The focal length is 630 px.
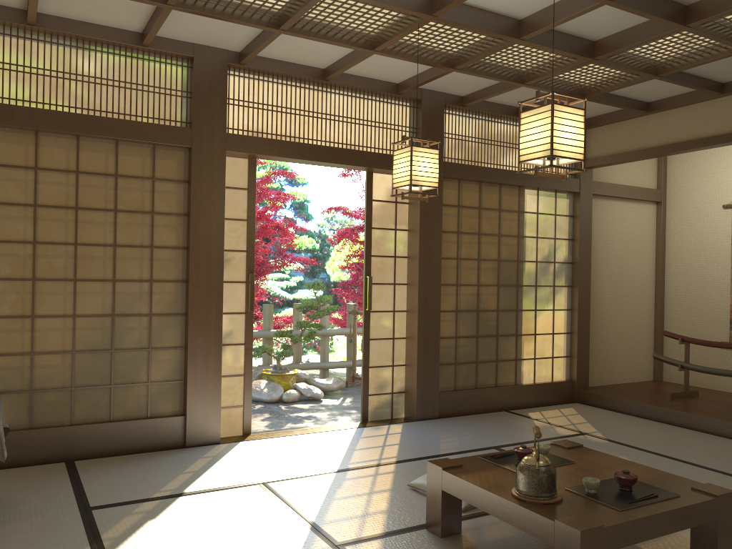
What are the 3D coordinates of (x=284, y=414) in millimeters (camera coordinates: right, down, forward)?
(-811, 1398, 6340)

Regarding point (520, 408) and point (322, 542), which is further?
point (520, 408)

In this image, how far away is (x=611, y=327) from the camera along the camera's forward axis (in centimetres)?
708

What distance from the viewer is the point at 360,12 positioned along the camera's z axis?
13.1 ft

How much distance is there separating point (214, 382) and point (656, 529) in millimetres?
3209

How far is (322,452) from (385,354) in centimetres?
139

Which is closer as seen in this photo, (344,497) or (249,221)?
(344,497)

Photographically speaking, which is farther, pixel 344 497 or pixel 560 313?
pixel 560 313

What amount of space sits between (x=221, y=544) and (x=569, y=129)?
8.40 feet

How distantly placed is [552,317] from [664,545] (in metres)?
3.70

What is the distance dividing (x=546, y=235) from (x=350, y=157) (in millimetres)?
2435

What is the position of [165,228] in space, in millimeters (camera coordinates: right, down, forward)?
(-1484, -341, 4693)

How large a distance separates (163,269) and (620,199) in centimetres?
507

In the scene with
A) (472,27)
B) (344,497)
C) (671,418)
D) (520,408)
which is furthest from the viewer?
(520,408)

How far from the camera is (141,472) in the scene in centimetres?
406

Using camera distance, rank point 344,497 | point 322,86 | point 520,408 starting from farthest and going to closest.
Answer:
1. point 520,408
2. point 322,86
3. point 344,497

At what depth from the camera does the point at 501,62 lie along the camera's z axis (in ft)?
16.0

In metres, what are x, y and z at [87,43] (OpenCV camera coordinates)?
(-1.94, -1.61, 4.42)

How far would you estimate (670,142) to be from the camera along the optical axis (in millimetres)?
5891

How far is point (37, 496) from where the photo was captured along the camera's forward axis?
361cm

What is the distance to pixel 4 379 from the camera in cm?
419

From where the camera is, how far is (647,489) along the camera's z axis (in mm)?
2882

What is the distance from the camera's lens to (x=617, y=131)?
6398mm
